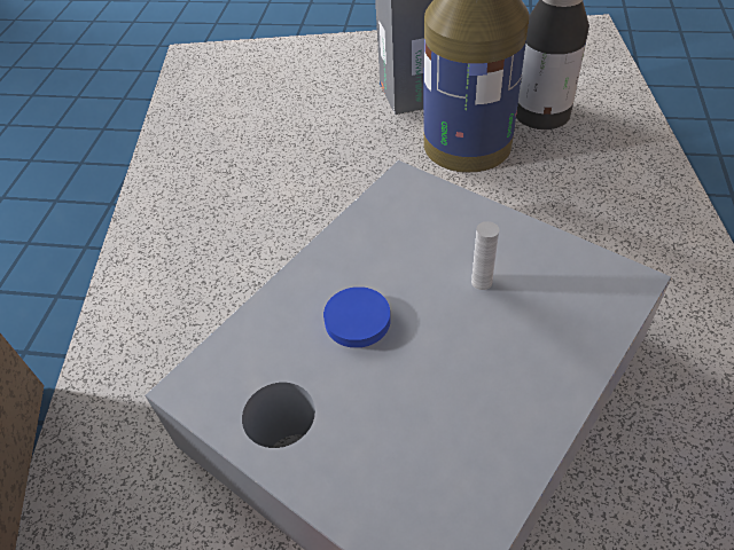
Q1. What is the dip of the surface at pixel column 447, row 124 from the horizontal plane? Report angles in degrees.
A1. 90°.

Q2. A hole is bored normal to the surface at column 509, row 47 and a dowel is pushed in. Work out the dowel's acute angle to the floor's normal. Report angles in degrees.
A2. 90°.

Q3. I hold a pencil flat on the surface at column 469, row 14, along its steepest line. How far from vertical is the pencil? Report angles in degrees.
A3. 35°.

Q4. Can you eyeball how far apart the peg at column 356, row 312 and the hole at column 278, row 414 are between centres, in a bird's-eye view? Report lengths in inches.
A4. 2.5 in.

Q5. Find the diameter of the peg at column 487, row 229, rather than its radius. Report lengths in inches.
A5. 0.4 in.

